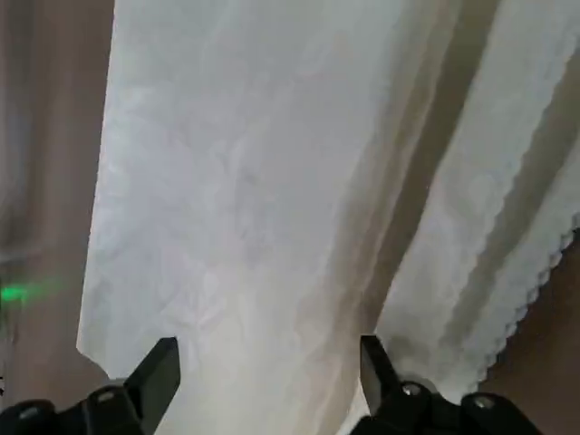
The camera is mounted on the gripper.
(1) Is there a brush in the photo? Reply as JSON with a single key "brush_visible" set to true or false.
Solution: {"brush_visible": false}
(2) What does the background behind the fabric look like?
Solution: The background is a plain brownish surface.
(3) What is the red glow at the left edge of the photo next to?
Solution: The glow at the left edge is green, not red, and it's next to a brownish surface.
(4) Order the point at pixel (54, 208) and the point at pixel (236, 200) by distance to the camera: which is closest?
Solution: The point at pixel (236, 200)
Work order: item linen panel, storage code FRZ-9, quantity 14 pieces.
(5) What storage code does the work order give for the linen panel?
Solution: The storage code for the linen panel is FRZ-9.
